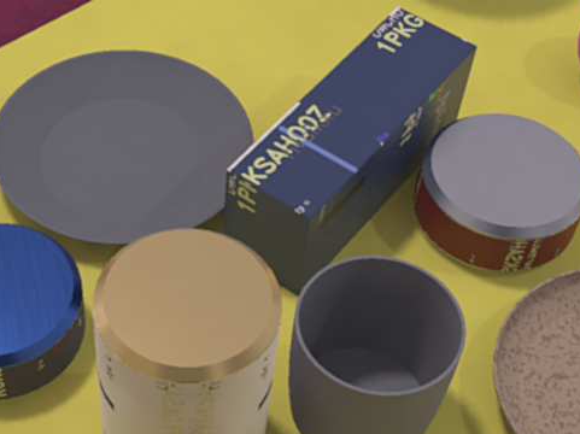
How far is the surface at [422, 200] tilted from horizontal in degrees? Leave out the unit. 90
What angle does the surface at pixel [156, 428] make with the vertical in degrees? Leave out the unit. 0
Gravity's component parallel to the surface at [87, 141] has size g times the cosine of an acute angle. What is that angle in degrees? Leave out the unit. 90
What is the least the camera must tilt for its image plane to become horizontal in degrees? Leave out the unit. 40
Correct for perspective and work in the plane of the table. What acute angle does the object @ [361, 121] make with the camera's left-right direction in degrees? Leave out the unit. 55
